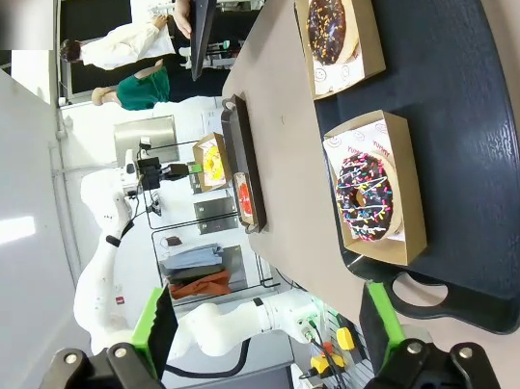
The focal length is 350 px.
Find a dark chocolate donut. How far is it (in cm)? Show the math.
Location: (362, 177)
Edges: (364, 154), (364, 240)
Span in pixels = 240 − 154 = 86 px
True span ≈ 8.9 cm
Distance from the camera = focal length × true span / span in pixels = 350 × 8.9 / 86 = 36.2 cm
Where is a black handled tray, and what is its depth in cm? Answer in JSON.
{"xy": [442, 82], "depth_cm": 25.2}
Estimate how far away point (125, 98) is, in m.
2.813
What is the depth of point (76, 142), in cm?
419.9
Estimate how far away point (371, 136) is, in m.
0.326
